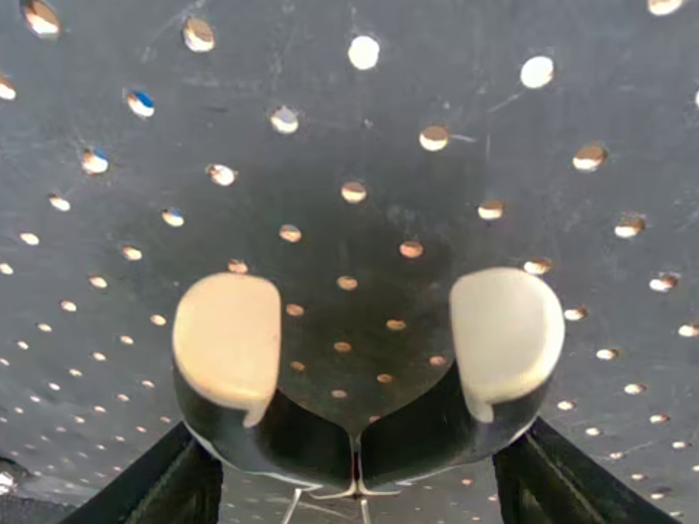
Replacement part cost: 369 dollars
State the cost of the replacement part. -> The replacement part costs 369 dollars.
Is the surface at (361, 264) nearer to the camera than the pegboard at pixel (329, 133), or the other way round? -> The pegboard at pixel (329, 133) is nearer the lens.
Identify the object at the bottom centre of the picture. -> It is a gripper with two dark fingers that have pale pads.
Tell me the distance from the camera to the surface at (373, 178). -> About 3.3 inches.
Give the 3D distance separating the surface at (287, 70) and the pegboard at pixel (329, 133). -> ~0.5 inches
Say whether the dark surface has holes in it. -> Yes, the dark surface has many holes in it.
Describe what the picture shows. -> Two dark gripper fingers with pale, rounded pads are seen in front of a scuffed dark panel covered with rows of round holes.
